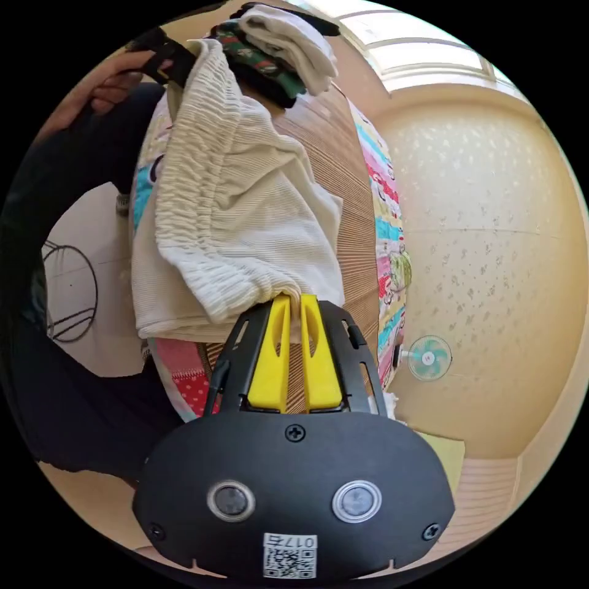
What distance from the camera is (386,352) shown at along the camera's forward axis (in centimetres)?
119.6

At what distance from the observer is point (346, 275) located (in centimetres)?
64.6

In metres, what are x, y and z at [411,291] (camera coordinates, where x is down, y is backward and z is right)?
(-0.087, -1.510, 1.173)

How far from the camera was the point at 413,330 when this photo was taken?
1.56 meters

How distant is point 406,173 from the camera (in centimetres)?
120.8

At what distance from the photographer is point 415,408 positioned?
1.50 m

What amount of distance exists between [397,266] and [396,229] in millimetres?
352

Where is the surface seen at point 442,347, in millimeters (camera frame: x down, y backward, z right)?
(415, -1148, 1296)

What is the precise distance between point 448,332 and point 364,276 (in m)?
1.39

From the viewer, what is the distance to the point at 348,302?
0.63 metres

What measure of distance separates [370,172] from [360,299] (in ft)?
2.72

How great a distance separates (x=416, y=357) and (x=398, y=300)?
1.864 ft

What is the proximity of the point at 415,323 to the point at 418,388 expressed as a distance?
2.422 ft

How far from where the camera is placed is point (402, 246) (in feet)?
4.55

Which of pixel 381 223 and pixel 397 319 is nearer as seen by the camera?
pixel 381 223

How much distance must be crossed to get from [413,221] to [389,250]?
24.87 inches

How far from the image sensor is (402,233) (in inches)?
55.31

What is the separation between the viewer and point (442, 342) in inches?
45.33

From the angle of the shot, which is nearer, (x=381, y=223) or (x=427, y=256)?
(x=381, y=223)

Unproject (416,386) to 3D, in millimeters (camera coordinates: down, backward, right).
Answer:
(940, -1467, 1332)

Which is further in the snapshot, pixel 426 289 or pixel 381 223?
pixel 426 289
